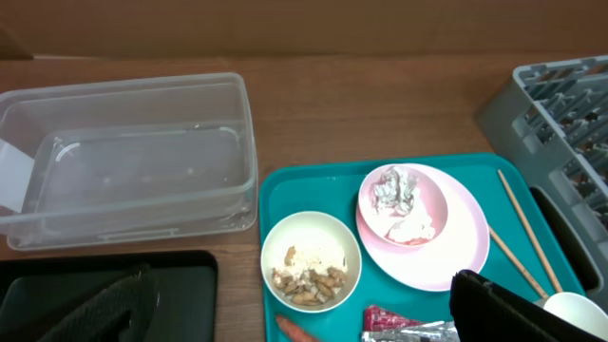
The camera sees the pale pink plate located at (423, 267) at a depth of 0.41m.
Along where the gripper points, the separation between its tips and the bowl located at (309, 227) is 0.26m.
Lining my fingers up with the pale pink plate located at (423, 267) takes a sideways move of 0.16m right.
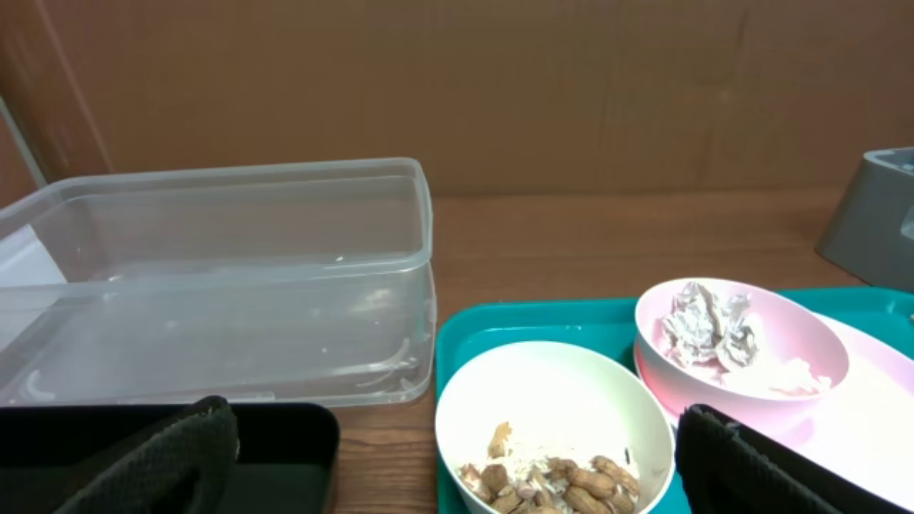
The camera sees the bowl located at (550, 384) at a depth of 0.29m.
Along where the gripper points, the separation between its tips and the black tray located at (52, 436) is 0.12m.
Lining my fingers up with the black tray located at (52, 436) takes a sideways move of 0.23m left.
